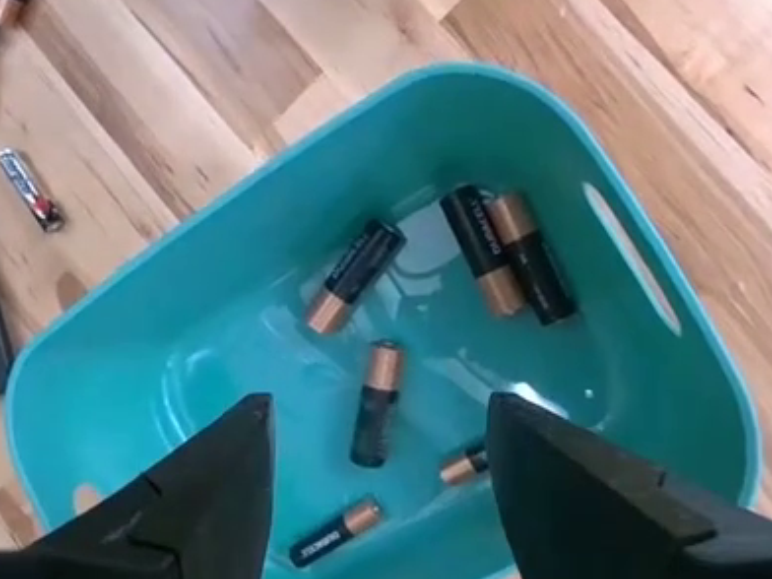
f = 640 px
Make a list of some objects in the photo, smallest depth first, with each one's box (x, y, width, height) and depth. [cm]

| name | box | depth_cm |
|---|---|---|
| black and copper battery | [488, 195, 87, 130] | 22.5 |
| black and copper battery | [441, 185, 85, 132] | 23.0 |
| black and copper battery | [307, 221, 99, 114] | 24.6 |
| black and copper battery | [439, 441, 49, 45] | 24.9 |
| black and copper battery | [351, 341, 53, 128] | 25.3 |
| black and copper battery | [290, 498, 94, 69] | 26.1 |

